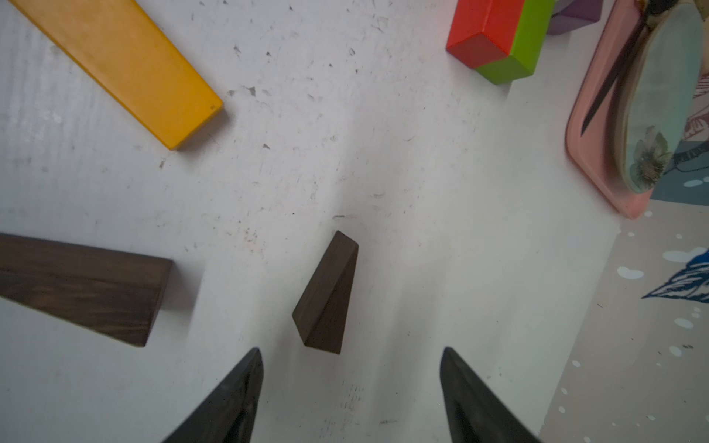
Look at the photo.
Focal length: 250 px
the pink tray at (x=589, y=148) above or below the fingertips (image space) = above
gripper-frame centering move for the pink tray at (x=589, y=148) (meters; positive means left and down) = (-0.270, -0.028)
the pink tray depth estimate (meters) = 0.285
